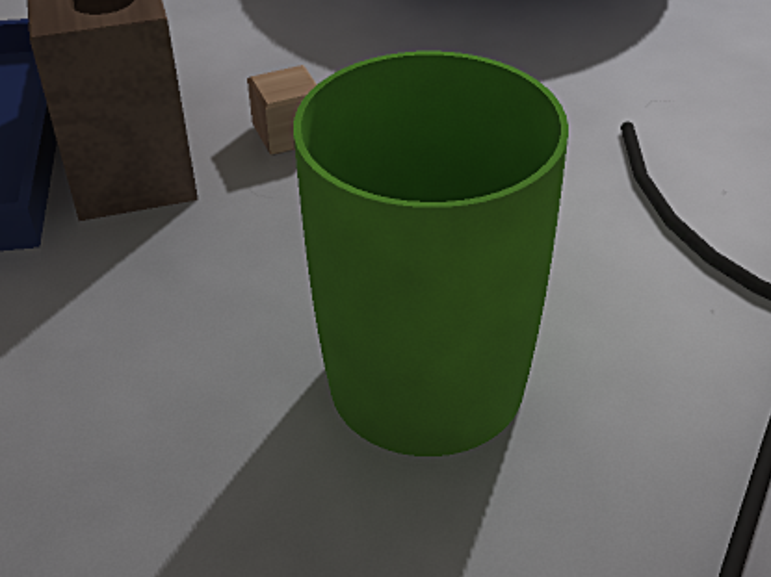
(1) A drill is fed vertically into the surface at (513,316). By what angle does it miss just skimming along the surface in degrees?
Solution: 2
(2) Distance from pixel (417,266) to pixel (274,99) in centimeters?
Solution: 15.4
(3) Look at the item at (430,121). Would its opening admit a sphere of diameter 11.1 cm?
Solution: No
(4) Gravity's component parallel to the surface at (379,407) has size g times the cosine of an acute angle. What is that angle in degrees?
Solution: 5
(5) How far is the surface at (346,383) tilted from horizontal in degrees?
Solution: 85
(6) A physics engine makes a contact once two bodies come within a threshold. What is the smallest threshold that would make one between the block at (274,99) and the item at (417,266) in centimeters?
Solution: 8.8
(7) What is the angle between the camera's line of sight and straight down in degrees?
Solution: 47
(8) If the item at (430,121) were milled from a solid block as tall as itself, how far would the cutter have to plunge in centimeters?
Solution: 8.2
